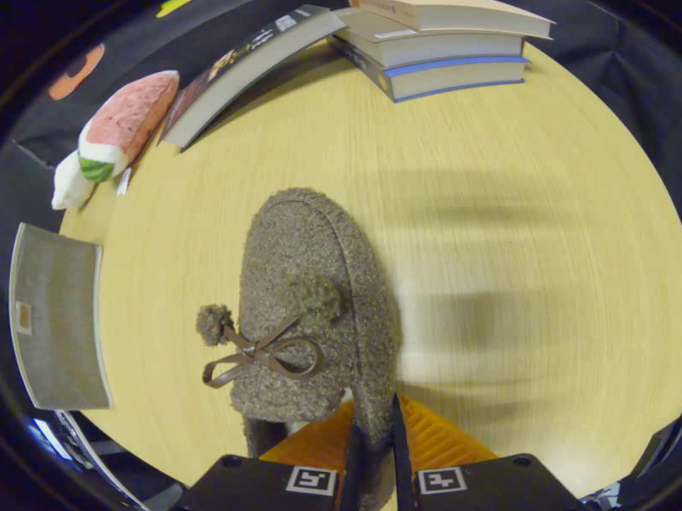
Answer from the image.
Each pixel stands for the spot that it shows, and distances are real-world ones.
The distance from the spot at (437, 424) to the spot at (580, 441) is 136 mm.
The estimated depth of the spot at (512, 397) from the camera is 117 mm.
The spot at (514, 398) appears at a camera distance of 117 mm.
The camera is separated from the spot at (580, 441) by 83 mm.
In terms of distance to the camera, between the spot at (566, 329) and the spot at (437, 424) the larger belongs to the spot at (566, 329).
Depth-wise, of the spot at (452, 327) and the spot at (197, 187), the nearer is the spot at (452, 327).
